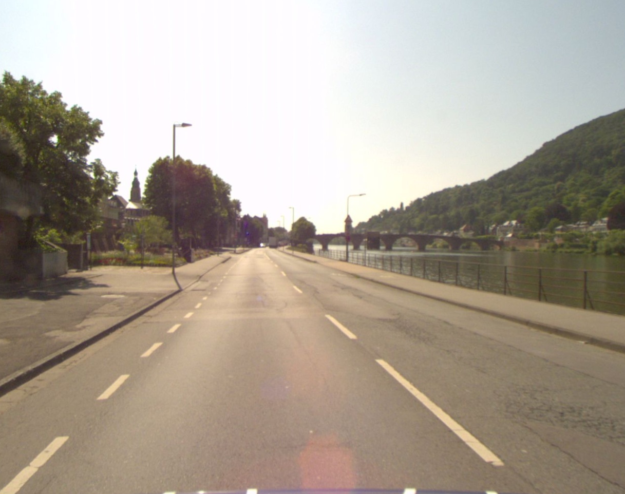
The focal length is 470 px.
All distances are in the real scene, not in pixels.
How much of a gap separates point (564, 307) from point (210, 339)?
1121 centimetres

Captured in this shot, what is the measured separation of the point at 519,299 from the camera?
16889 mm

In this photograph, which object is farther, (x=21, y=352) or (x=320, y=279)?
(x=320, y=279)

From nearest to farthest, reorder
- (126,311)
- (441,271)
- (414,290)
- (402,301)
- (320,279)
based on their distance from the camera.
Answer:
(126,311)
(402,301)
(414,290)
(441,271)
(320,279)

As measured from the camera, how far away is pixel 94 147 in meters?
18.5

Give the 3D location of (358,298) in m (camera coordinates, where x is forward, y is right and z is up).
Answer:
(16.52, 1.46, -1.79)

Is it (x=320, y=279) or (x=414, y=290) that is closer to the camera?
(x=414, y=290)

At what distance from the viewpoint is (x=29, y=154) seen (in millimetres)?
17086

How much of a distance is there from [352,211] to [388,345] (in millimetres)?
37564

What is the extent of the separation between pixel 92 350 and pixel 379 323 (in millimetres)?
6263

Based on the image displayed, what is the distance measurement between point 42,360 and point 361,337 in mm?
5443

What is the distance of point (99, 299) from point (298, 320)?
23.8 feet

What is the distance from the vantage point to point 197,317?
1166cm

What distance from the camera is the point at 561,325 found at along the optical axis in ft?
37.3

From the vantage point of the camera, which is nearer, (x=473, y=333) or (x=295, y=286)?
(x=473, y=333)

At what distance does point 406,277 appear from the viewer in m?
27.0

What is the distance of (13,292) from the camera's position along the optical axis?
13.7 metres

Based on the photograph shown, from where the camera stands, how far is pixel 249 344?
8.08m

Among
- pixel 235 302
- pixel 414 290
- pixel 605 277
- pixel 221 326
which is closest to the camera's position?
pixel 221 326

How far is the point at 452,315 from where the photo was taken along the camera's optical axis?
43.9 ft

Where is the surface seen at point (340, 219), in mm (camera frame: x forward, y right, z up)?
(45390, 2274, 2602)

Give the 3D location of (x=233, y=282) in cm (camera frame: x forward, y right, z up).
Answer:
(2280, -403, -175)

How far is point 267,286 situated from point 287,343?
40.8 ft
